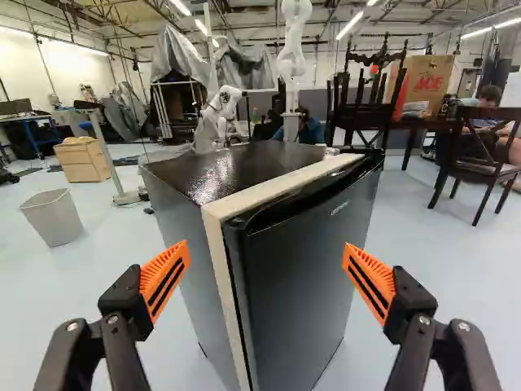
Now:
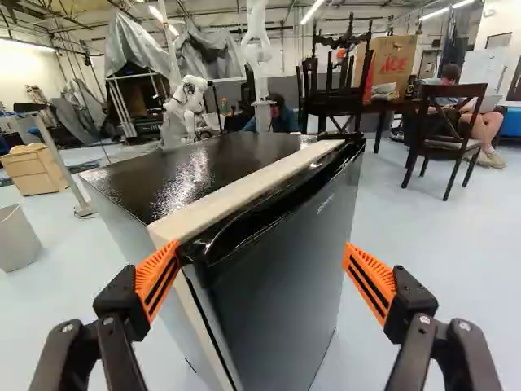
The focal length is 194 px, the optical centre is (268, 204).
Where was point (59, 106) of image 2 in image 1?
[108, 105]
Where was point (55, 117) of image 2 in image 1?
[103, 115]
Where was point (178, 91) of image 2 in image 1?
[215, 99]
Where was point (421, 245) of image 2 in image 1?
[442, 268]
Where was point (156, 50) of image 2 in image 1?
[198, 60]
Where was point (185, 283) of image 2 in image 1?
[222, 250]
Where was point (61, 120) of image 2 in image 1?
[107, 118]
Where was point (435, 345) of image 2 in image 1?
on the gripper
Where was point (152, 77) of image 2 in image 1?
[192, 85]
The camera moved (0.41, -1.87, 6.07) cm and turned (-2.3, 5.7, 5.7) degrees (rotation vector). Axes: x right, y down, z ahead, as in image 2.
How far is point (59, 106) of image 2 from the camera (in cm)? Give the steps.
Same point in image 1: (108, 105)
Lens distortion: too large to triangulate
Estimated depth ≈ 509.4 cm
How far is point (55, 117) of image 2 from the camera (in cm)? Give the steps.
Same point in image 1: (103, 115)
Lens distortion: too large to triangulate
Estimated depth ≈ 519.8 cm
